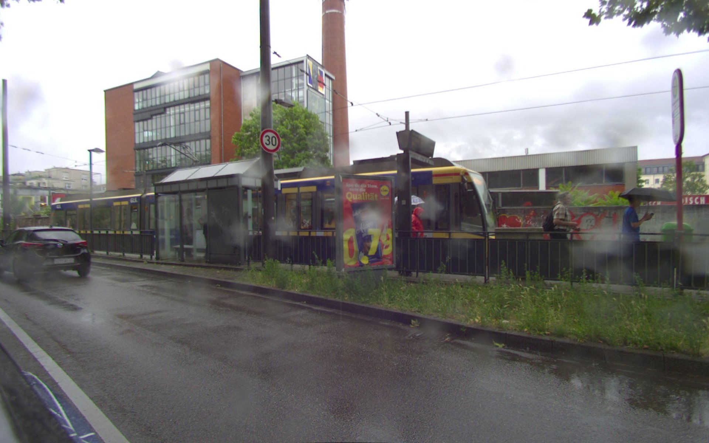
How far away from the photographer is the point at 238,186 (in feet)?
34.4

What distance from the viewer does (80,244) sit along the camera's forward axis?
31.9 feet

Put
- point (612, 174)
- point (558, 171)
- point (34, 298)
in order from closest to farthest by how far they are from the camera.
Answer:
point (34, 298), point (558, 171), point (612, 174)

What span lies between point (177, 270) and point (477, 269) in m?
8.62

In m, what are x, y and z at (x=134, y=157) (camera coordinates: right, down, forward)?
(-25.41, -7.22, 43.73)

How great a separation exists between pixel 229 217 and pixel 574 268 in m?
8.65

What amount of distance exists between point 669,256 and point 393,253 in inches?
178

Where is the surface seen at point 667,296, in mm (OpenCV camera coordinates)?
(4308, 1002, 4986)

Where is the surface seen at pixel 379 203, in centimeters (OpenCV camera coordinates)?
(62, -33, 748)

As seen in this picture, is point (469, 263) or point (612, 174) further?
point (612, 174)

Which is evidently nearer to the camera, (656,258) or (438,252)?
(656,258)

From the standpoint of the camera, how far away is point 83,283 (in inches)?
381

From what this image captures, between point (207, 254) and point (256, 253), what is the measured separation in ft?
7.28

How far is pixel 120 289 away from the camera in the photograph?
8.56 metres

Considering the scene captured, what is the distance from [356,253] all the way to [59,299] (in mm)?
6243

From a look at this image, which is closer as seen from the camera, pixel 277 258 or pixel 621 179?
pixel 277 258

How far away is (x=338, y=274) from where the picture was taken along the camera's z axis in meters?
6.98

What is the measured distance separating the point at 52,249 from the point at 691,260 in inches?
523

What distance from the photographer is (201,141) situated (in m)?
40.9

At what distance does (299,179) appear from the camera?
12.8 m

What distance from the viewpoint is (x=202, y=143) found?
41109 mm

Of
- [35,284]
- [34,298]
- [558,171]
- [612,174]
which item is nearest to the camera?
[34,298]

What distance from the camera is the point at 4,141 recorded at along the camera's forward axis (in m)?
22.5
